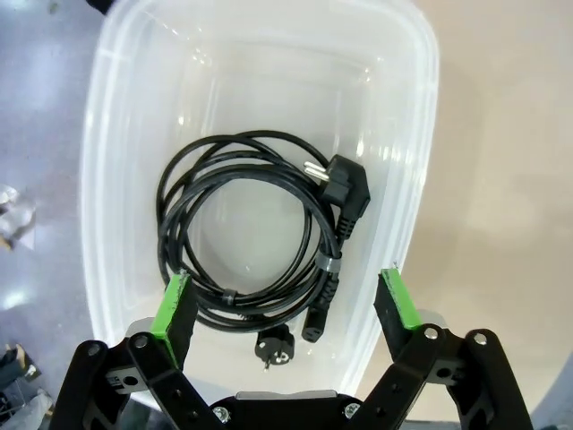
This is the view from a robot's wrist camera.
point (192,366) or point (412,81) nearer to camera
point (412,81)
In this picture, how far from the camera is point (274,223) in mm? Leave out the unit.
293
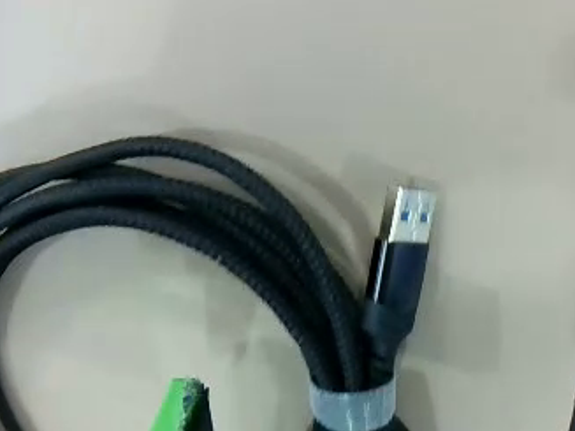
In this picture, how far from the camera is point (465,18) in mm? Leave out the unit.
134
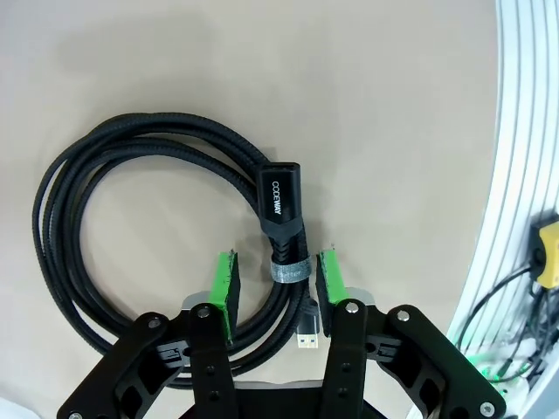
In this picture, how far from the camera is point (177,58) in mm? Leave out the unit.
130
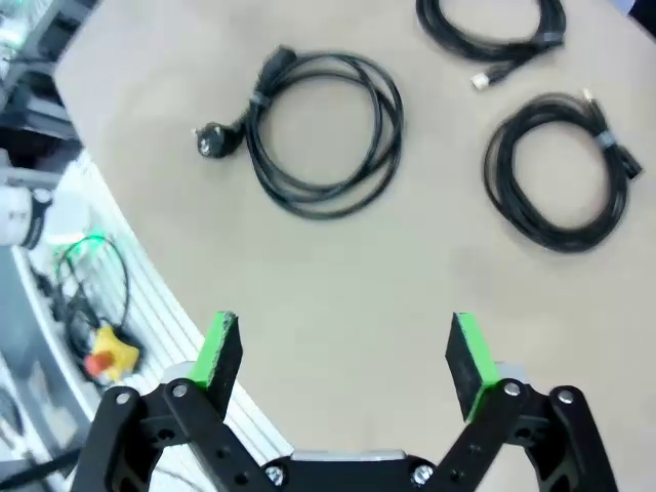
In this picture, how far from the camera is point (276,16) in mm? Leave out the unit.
366
